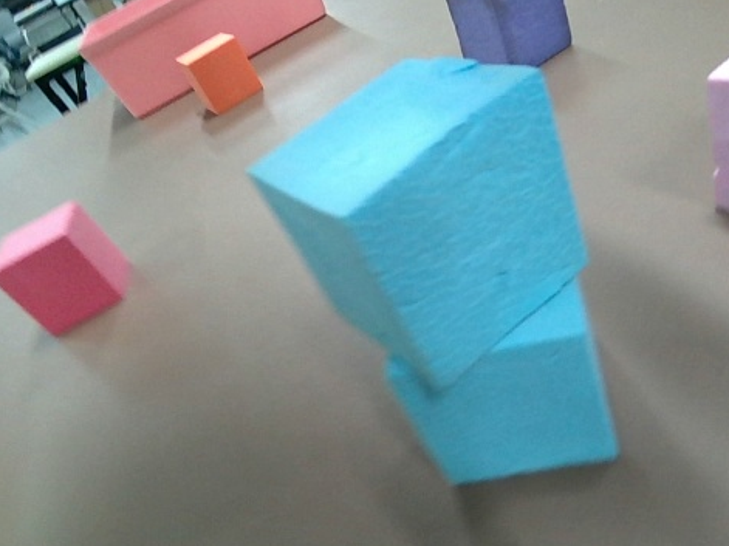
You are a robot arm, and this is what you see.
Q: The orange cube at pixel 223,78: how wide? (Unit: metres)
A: 0.069 metres
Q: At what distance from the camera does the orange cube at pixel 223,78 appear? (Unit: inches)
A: 26.2 inches
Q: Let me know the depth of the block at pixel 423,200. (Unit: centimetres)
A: 13.6 centimetres
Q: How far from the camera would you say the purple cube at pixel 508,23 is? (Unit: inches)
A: 16.5 inches
